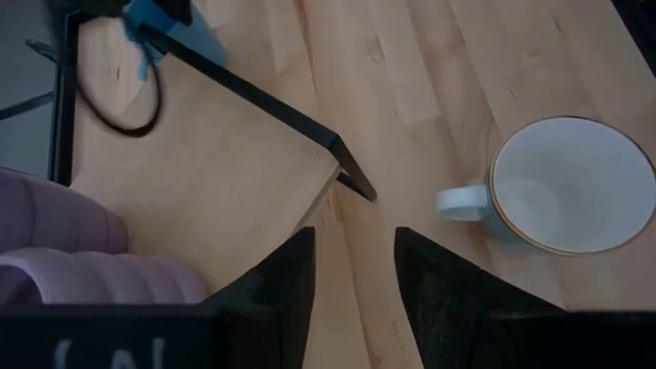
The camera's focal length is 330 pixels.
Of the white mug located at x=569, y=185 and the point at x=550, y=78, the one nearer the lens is the white mug located at x=569, y=185.
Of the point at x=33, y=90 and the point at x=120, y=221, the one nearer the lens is the point at x=120, y=221.
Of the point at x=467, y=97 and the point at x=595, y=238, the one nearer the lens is the point at x=595, y=238.
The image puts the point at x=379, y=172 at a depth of 370 mm.
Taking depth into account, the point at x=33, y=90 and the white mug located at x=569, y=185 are 791 mm apart.
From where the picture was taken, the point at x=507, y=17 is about 378 mm away.
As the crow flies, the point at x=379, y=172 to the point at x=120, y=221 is 250 mm.
